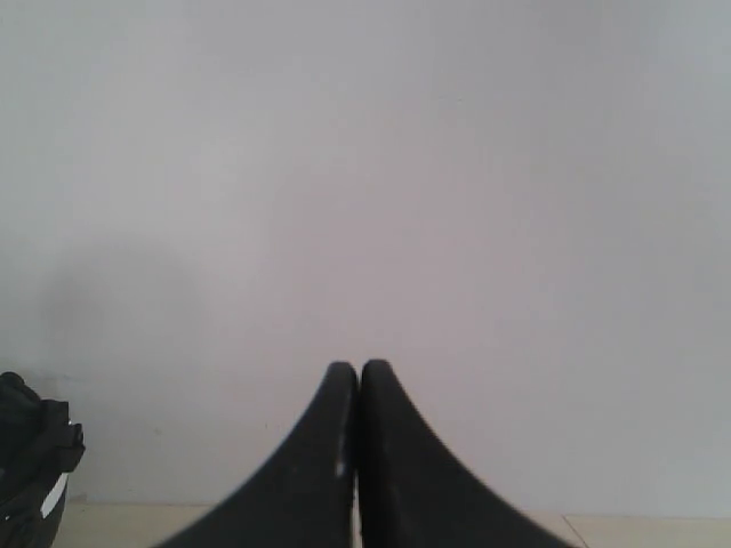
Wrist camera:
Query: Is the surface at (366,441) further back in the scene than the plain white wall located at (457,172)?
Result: No.
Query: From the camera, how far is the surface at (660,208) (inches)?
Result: 25.1 in, roughly.
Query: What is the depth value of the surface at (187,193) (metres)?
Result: I'd estimate 0.605 m.
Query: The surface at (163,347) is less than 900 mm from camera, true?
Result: Yes.
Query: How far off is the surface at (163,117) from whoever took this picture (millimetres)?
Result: I'd estimate 587 mm.
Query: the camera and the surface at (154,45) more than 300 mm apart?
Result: Yes.
